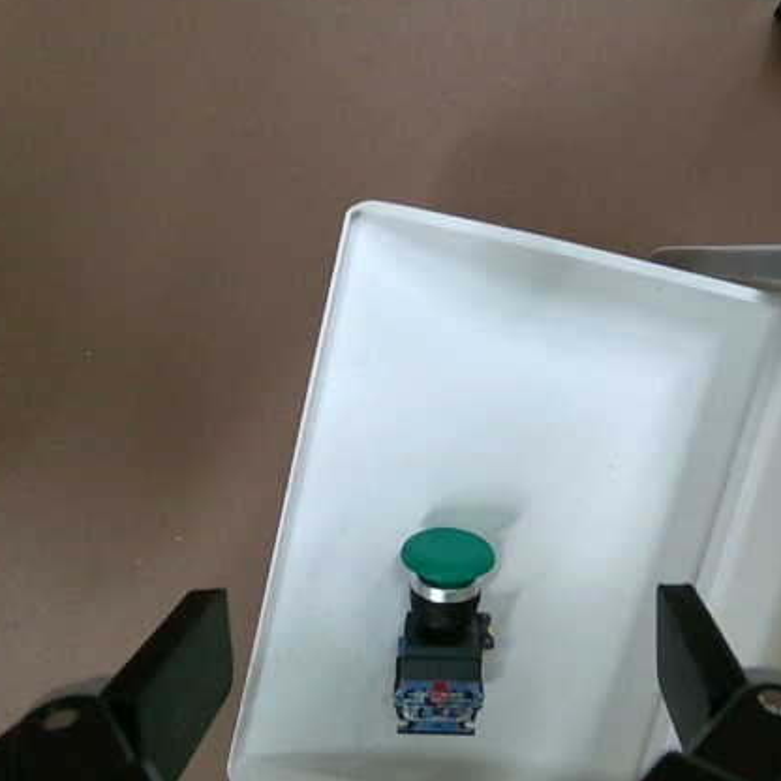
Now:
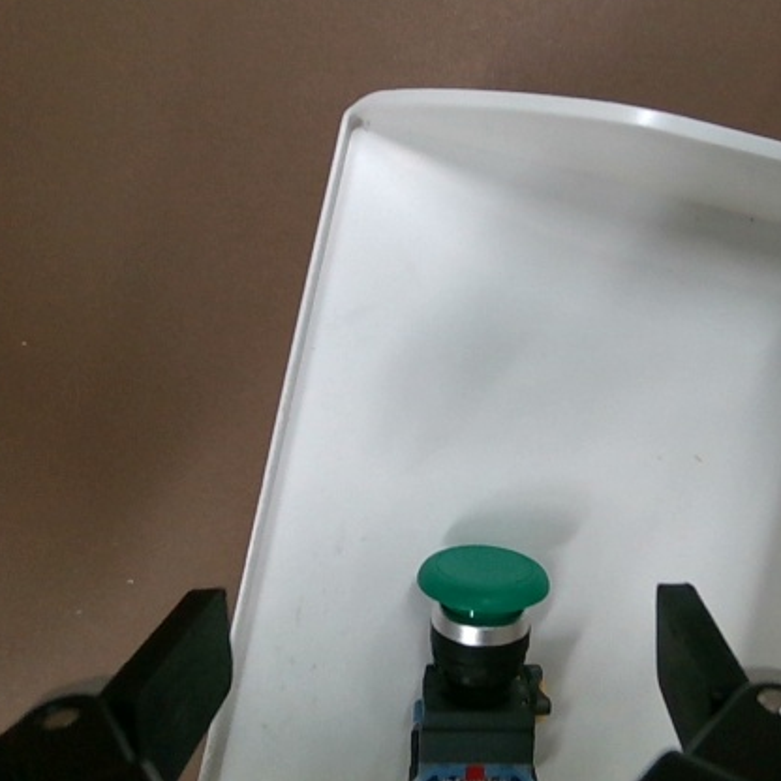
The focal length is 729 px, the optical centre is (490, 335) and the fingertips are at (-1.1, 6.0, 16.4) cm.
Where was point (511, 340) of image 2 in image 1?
[474, 379]
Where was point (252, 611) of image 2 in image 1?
[280, 573]
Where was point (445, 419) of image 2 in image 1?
[424, 436]
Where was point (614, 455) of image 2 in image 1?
[549, 463]
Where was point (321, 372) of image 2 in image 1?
[331, 402]
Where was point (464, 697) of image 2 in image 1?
[433, 636]
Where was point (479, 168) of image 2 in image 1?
[451, 249]
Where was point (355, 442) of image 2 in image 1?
[356, 453]
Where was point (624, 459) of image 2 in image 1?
[556, 466]
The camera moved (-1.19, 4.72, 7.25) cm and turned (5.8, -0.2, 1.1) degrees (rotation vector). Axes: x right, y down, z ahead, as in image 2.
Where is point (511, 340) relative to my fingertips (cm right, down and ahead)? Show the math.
Same point in image 1: (474, 379)
Lens distortion: small
With the camera's turn undone = (474, 379) rotated by (-5.8, 0.2, -1.1) degrees = (478, 454)
Disparity in y = 454 - 340 = 114 px
Pixels from centre = 454 - 335 = 119 px
Depth = (focal length * move down - pixels from centre * move ahead) / disparity = (729 * 4.72 - 119 * 7.25) / 114 = (3440.88 - 862.75) / 114 = 2578.13 / 114 = 22.6 cm
Right of the camera = (x - centre x) * depth / focal length = (511 - 490) * 22.6 / 729 = 0.7 cm
Down from the camera = (y - centre y) * depth / focal length = (340 - 335) * 22.6 / 729 = 0.2 cm
From the fingertips = (right, down, depth) - fingertips = (0.7, 0.2, 22.6) - (-1.1, 6.0, 16.4) = (1.8, -5.8, 6.2) cm
If I closed now, would that point be between the fingertips? no
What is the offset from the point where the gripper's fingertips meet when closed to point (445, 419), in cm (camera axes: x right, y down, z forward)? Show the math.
Same point in image 1: (424, 436)
Lens distortion: small
With the camera's turn undone = (424, 436) rotated by (-5.8, 0.2, -1.1) degrees = (428, 514)
Disparity in y = 514 - 419 = 95 px
Pixels from centre = 514 - 335 = 179 px
Depth = (focal length * move down - pixels from centre * move ahead) / disparity = (729 * 4.72 - 179 * 7.25) / 95 = (3440.88 - 1297.75) / 95 = 2143.13 / 95 = 22.6 cm
Right of the camera = (x - centre x) * depth / focal length = (445 - 490) * 22.6 / 729 = -1.4 cm
Down from the camera = (y - centre y) * depth / focal length = (419 - 335) * 22.6 / 729 = 2.6 cm
From the fingertips = (right, down, depth) - fingertips = (-1.4, 2.6, 22.6) - (-1.1, 6.0, 16.4) = (-0.3, -3.4, 6.2) cm
If I closed now, would that point be between the fingertips? no
